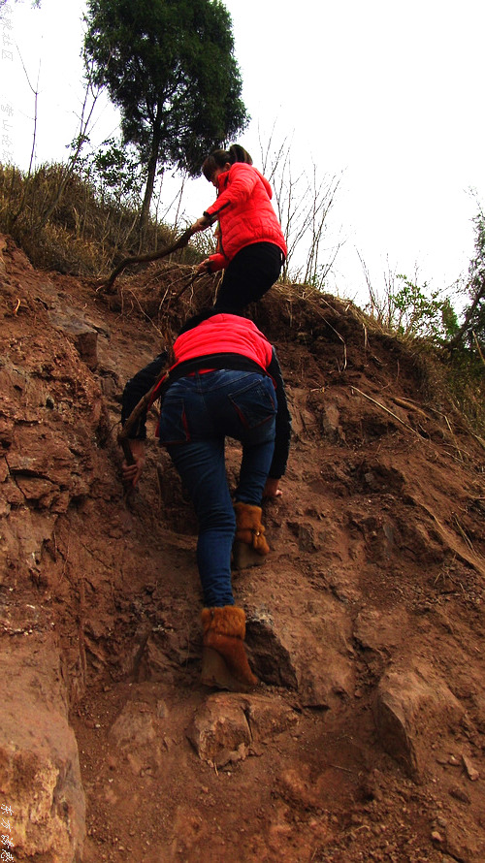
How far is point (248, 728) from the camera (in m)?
1.95
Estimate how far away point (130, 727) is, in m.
1.95
